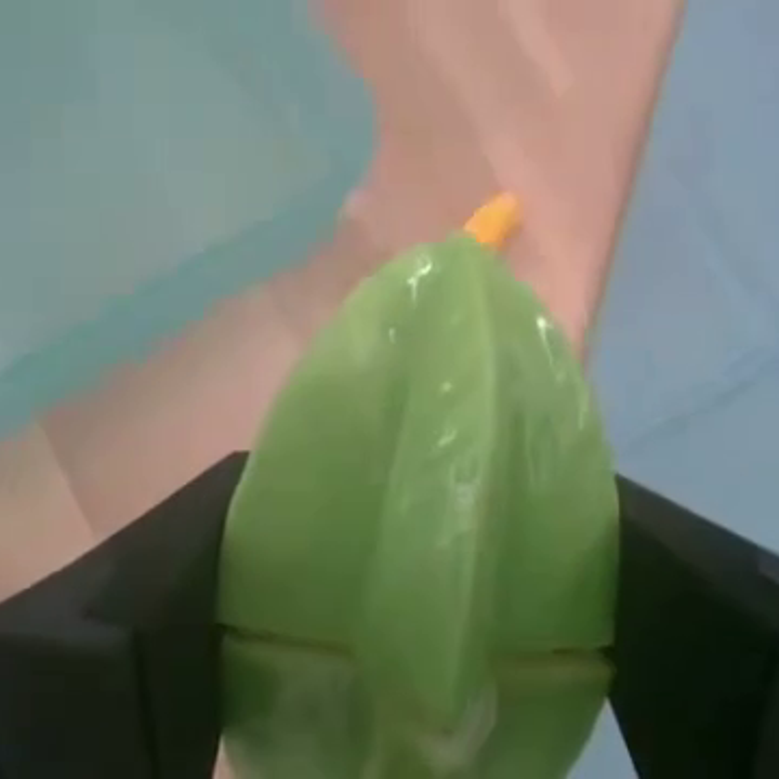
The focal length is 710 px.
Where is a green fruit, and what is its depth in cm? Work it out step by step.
Pixel: (416, 606)
Edge pixels: (232, 506), (615, 506)
Size in pixels = 615 - 232 = 383 px
Physical size ~ 4.7 cm
Distance = focal length * physical size / size in pixels = 710 * 4.7 / 383 = 8.7 cm
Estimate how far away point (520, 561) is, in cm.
8.5
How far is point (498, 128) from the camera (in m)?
0.272
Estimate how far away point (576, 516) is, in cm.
8.7
